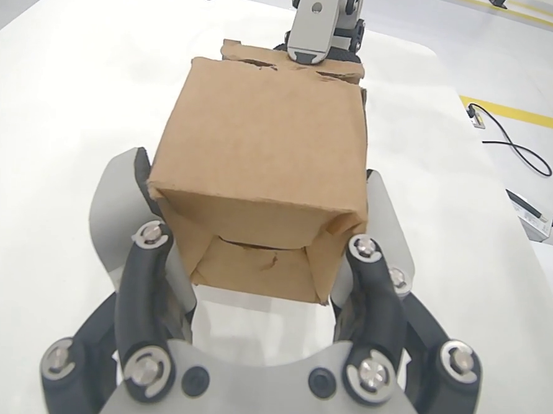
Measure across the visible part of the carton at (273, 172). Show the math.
Actual size ≈ 7.0 cm
Opposite edges: (156, 151), (366, 190)
Size in pixels = √((366 − 156)² + (190 − 151)²) = 214 px
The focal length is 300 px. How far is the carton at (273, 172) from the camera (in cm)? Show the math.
Depth = focal length × actual size / size in pixels = 300 × 7.0 / 214 = 9.8 cm
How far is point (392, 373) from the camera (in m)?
0.059
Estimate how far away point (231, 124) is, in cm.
10.7
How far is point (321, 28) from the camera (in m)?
0.157
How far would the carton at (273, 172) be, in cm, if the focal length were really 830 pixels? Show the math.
Depth = focal length × actual size / size in pixels = 830 × 7.0 / 214 = 27.1 cm
